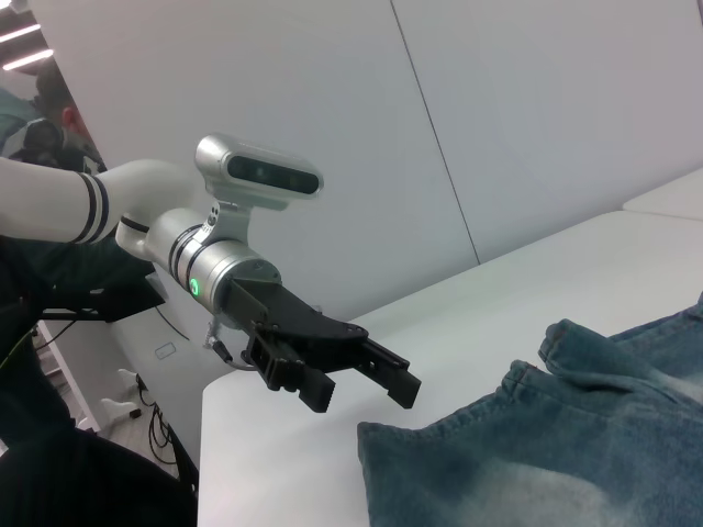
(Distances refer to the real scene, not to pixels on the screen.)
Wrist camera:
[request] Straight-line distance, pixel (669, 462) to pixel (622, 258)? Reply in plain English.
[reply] The straight-line distance between pixel (669, 462) and pixel (622, 258) is 37.4 centimetres.
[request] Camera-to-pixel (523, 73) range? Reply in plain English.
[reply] The camera is separated from pixel (523, 73) by 86.7 centimetres.
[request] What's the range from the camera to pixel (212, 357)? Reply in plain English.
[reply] As far as I can tell, pixel (212, 357) is 84.9 centimetres from the camera.
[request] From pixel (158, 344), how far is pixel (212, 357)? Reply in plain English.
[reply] The real-world distance between pixel (158, 344) and pixel (212, 357) is approximately 72.3 centimetres.
